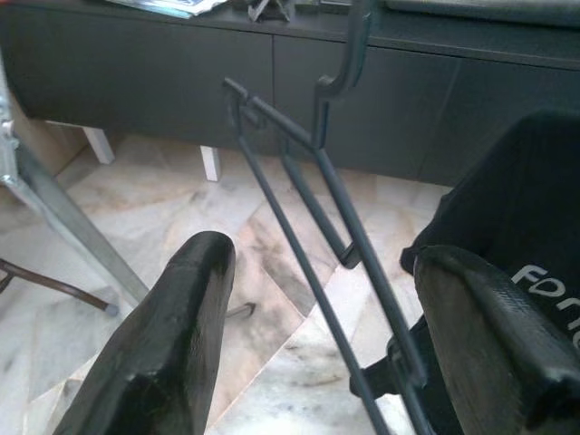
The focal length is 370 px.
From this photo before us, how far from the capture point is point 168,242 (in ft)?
3.44

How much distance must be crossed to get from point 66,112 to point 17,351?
627 mm

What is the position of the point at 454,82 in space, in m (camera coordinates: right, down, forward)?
(0.319, -0.271, 0.736)

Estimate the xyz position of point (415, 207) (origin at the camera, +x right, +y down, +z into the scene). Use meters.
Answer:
(0.376, -0.028, 1.155)

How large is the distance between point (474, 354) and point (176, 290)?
5.9 cm

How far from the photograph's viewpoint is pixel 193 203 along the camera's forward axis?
45.42 inches

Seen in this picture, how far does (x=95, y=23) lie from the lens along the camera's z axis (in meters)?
0.82

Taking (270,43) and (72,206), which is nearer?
(72,206)

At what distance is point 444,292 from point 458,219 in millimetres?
286

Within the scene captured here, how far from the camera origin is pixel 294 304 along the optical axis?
36.76 inches

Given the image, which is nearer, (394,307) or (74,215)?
(394,307)

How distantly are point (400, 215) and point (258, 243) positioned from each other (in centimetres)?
44.0

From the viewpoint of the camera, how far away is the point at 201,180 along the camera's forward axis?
4.020 ft

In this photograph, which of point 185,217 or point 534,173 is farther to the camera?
point 185,217

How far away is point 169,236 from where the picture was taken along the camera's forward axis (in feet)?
3.48

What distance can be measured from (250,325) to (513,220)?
2.311 ft

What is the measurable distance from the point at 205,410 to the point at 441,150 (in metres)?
0.88

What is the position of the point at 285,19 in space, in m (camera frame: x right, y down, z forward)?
(-0.020, -0.413, 0.768)

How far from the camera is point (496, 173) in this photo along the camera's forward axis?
30.1 centimetres

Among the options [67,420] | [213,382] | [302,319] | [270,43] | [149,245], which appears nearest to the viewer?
[67,420]

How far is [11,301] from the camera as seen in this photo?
91.1 cm

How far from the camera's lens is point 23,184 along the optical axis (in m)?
0.25

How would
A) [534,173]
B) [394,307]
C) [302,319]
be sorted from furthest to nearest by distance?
1. [302,319]
2. [534,173]
3. [394,307]
